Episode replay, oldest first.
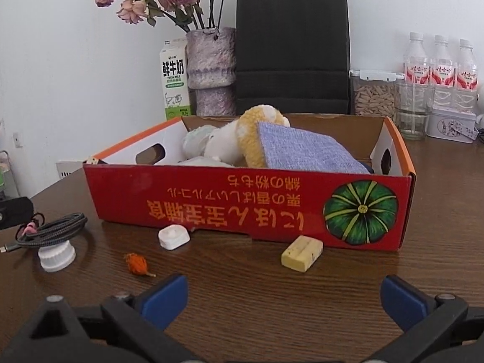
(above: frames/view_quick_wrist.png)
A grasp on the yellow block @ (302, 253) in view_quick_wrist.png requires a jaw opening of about 0.033 metres.
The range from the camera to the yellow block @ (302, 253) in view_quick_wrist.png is 0.241 metres.
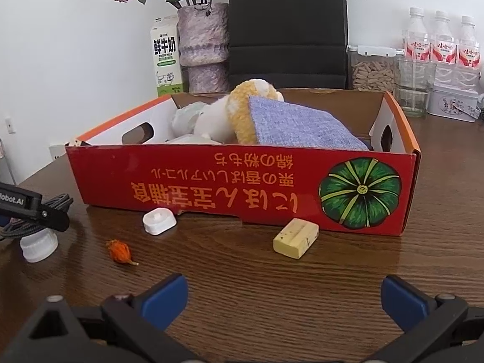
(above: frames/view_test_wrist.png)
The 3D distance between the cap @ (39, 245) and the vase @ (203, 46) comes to 0.565 metres.
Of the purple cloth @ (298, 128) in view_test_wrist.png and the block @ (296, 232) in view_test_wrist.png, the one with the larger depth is the purple cloth.
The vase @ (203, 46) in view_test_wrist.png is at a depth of 0.620 metres.
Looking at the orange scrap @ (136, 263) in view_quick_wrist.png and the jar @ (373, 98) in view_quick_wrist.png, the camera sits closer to the orange scrap.
